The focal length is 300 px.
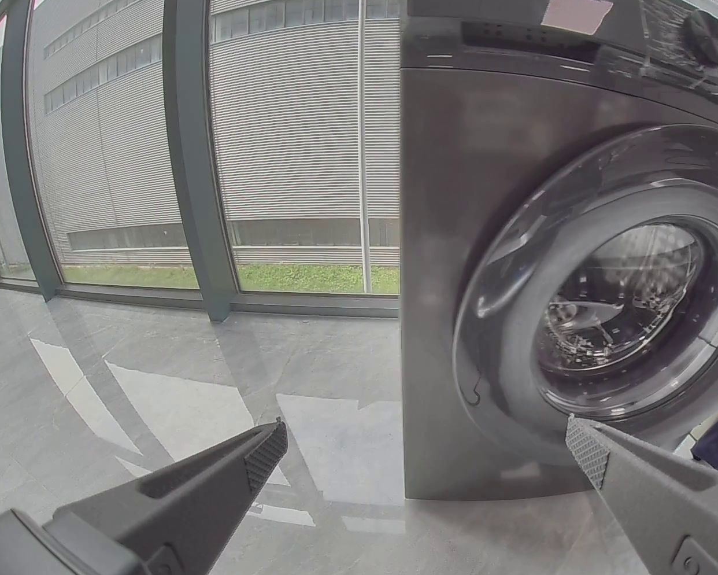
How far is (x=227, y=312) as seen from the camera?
1.26m

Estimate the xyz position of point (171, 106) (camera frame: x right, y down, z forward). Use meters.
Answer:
(-0.652, -0.581, 0.846)

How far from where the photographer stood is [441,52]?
194 mm

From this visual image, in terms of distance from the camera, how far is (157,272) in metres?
1.36

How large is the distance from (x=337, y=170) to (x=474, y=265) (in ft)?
2.79

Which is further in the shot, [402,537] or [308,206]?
[308,206]

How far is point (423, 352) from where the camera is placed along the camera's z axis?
1.112 ft

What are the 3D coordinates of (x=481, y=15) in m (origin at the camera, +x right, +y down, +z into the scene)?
(0.083, -0.210, 0.165)

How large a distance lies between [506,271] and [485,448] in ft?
1.07

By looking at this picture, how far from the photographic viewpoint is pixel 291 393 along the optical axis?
34.00 inches

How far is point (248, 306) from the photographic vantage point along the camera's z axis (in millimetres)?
1265

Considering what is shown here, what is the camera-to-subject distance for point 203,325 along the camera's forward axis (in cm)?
121.0

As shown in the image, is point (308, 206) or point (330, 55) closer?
point (330, 55)

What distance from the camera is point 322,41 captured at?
808 mm

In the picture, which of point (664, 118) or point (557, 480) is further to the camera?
point (557, 480)

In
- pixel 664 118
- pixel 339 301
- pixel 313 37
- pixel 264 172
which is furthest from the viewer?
pixel 339 301

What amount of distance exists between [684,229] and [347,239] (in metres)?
1.01

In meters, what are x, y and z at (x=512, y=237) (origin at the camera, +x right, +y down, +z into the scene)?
(0.124, -0.041, 0.223)

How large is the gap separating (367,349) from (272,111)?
0.88m

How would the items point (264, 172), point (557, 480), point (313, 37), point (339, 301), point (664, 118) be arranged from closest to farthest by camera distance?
1. point (664, 118)
2. point (557, 480)
3. point (313, 37)
4. point (264, 172)
5. point (339, 301)

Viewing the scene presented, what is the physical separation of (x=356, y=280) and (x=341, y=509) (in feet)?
2.68

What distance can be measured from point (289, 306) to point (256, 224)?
0.35m

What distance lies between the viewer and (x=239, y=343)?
1.09 meters
